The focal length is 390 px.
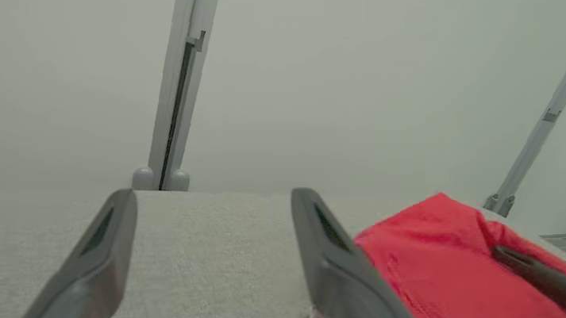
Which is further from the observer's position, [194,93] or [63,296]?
[194,93]

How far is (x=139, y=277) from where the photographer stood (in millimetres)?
261

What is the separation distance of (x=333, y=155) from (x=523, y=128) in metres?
0.590

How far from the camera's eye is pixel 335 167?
2.967ft

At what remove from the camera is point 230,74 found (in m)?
0.696

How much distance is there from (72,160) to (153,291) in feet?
1.551

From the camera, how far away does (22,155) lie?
58.4cm

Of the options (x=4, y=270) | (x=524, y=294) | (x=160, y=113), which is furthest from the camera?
(x=160, y=113)

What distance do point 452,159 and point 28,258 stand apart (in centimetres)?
102.1

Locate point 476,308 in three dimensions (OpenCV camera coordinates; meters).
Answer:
(0.129, 0.101, 0.277)

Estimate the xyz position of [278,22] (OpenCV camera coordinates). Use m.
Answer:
(-0.009, -0.239, 0.696)

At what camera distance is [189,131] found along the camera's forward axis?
0.709 metres

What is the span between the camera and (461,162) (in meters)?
1.091

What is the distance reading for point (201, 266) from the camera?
292 mm

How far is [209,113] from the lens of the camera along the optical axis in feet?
2.329

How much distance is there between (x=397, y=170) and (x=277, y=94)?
40.0 centimetres

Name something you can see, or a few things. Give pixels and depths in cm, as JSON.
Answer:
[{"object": "upright post", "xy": [182, 28], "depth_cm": 62.8}]

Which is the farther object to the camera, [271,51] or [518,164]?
[518,164]
